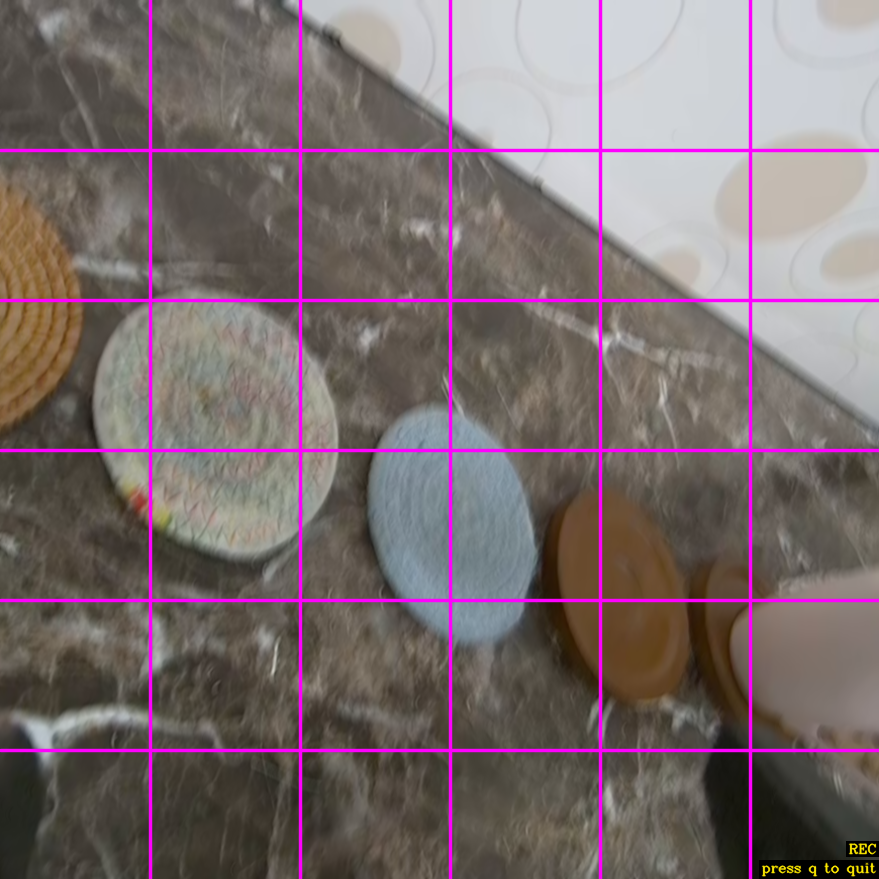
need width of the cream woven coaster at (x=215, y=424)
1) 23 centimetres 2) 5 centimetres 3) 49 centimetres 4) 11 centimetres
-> 4
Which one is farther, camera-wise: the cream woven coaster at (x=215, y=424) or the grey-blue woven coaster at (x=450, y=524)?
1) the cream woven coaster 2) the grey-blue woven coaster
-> 2
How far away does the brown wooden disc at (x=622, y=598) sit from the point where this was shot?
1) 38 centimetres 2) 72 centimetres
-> 1
